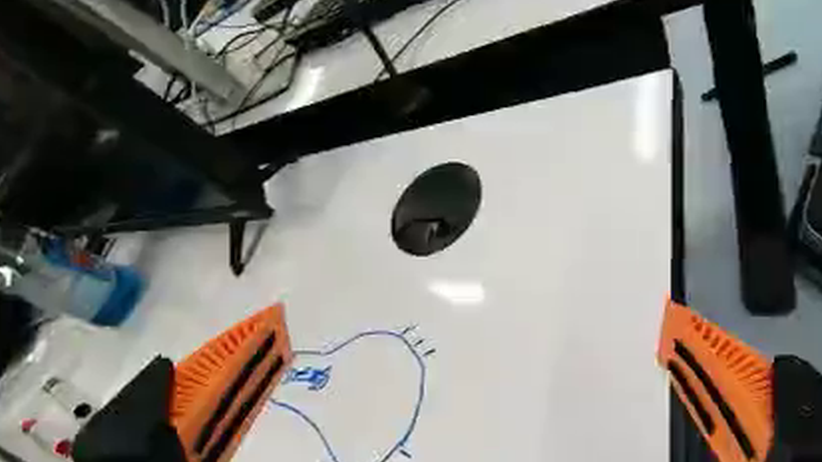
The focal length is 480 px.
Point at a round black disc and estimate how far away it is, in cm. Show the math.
Location: (434, 210)
Opposite edges: (398, 246), (475, 169)
Size in the image = √((475 − 398)² + (246 − 169)²) = 109 px
Physical size ≈ 8.9 cm
Depth = focal length × physical size ÷ size in the image = 480 × 8.9 ÷ 109 = 39.2 cm
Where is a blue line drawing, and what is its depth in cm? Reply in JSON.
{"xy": [414, 405], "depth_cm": 30.7}
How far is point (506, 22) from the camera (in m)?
0.465
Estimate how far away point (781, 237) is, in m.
0.933
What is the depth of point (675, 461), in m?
0.219
